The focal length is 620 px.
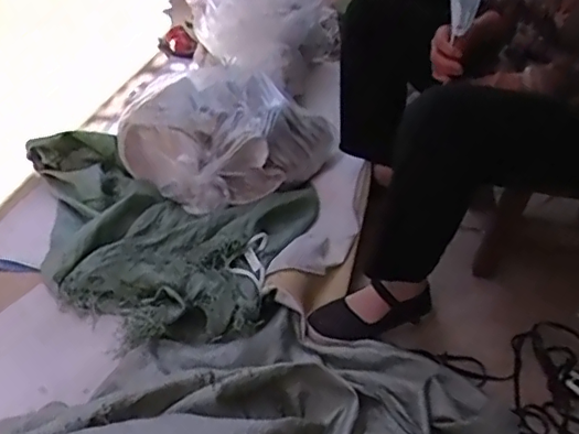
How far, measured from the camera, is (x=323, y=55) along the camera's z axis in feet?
7.058

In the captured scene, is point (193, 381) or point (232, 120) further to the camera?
point (232, 120)

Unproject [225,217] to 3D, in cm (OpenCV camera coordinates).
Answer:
(-13.0, 0.1, 125.2)

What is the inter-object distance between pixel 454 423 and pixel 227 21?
4.307ft

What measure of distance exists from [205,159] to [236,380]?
57.4cm

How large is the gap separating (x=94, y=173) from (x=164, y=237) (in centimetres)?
32.3

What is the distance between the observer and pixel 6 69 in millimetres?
1977

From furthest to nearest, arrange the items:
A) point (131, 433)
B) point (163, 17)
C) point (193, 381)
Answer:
point (163, 17) > point (193, 381) > point (131, 433)

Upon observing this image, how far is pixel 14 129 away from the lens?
5.686ft

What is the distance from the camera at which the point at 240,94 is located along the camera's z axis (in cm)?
145.4

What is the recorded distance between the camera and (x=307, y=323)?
1.050 m

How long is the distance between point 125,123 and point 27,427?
0.731 meters

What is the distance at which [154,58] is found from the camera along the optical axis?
2.173 m

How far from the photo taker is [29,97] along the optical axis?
1870 mm

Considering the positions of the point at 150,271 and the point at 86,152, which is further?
the point at 86,152

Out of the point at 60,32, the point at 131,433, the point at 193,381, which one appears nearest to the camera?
the point at 131,433

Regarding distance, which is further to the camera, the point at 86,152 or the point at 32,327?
the point at 86,152

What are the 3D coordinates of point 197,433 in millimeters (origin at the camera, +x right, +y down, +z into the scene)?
(-108, 256, 727)

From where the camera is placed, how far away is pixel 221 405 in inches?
33.18

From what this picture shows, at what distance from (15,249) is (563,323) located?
1.041m

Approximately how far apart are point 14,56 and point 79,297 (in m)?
1.289

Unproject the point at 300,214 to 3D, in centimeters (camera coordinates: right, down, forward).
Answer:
(2.4, -0.6, 133.9)

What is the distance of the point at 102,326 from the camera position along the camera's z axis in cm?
103.9
